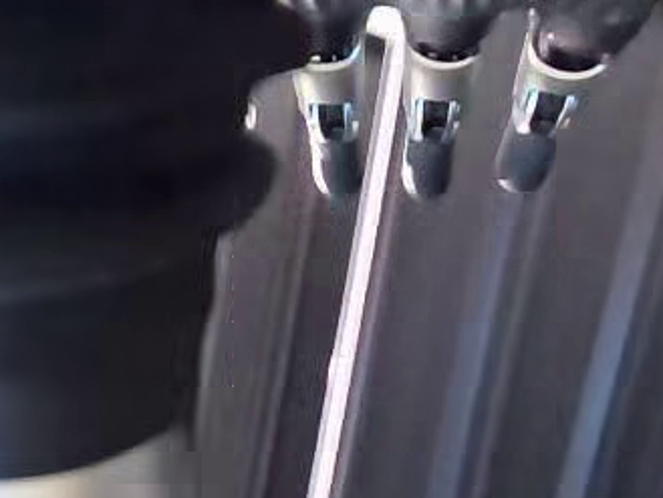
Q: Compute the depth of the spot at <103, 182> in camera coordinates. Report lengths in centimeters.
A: 6.4 centimeters
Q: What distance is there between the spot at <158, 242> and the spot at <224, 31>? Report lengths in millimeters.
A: 27 millimeters
